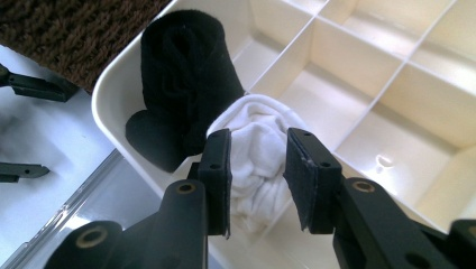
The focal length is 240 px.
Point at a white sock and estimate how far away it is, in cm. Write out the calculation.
Position in the image: (258, 163)
Edge pixels: (248, 96), (280, 214)
Size in the image = √((280 − 248)² + (214 − 96)²) = 122 px
Actual size ≈ 6.2 cm
Distance from the camera = focal length × actual size ÷ size in the image = 240 × 6.2 ÷ 122 = 12.2 cm
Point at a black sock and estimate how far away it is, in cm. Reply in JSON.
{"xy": [183, 95], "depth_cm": 12.6}
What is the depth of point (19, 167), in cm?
19.2
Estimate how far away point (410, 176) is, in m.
0.152
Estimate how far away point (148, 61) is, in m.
0.127
